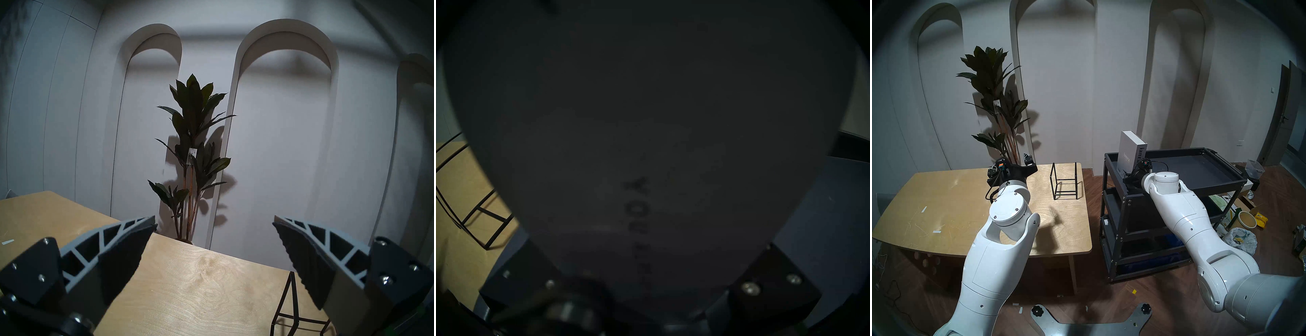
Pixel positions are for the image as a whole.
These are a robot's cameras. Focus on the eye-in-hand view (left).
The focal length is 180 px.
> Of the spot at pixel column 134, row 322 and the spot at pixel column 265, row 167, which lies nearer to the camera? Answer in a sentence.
Of the spot at pixel column 134, row 322 and the spot at pixel column 265, row 167, the lower depth value goes to the spot at pixel column 134, row 322.
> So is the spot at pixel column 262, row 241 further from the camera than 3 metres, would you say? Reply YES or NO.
NO
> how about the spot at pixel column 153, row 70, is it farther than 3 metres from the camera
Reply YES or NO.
NO
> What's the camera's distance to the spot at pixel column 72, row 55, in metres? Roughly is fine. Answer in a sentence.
The distance between the camera and the spot at pixel column 72, row 55 comes out to 1.5 metres.
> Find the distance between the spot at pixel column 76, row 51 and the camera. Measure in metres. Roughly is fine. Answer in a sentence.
From the look of it, the spot at pixel column 76, row 51 is 1.6 metres from the camera.
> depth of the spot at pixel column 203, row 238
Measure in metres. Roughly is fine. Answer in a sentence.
Looking through the camera, the spot at pixel column 203, row 238 is about 1.6 metres away.
